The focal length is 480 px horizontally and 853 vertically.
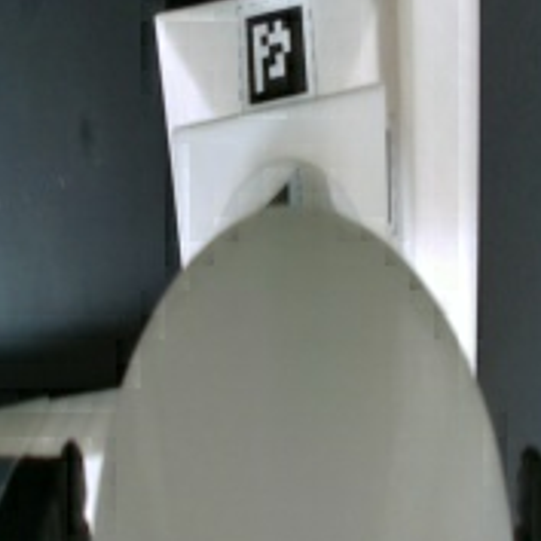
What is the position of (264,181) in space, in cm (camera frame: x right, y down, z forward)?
(-0.2, -1.3, 12.6)

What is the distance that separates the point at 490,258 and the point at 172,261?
0.132 meters

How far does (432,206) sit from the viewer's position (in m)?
0.164

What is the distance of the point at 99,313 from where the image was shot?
20.7 cm

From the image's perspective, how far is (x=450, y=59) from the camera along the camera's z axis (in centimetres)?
15.4

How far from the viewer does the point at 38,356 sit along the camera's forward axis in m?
0.211

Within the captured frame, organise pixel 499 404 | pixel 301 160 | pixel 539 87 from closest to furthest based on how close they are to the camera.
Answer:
pixel 301 160 → pixel 539 87 → pixel 499 404

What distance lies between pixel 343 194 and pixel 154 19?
94 mm

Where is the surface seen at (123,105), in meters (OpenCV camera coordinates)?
(-0.058, -0.037, 0.189)

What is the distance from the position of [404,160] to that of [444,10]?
0.032 metres

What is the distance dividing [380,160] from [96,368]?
0.459 ft

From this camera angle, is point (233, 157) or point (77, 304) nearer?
point (233, 157)

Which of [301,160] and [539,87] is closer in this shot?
[301,160]

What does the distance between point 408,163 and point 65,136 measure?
132mm

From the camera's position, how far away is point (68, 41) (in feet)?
0.607

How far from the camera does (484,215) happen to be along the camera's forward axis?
0.197 metres

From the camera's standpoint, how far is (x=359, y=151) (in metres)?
0.129

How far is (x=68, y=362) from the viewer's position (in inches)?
8.31

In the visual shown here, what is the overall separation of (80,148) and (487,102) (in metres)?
0.161

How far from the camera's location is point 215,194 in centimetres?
13.1

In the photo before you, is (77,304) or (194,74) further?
(77,304)

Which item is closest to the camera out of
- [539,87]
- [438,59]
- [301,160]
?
[301,160]

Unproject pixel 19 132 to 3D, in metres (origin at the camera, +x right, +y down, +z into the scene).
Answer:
(-0.100, -0.031, 0.192)
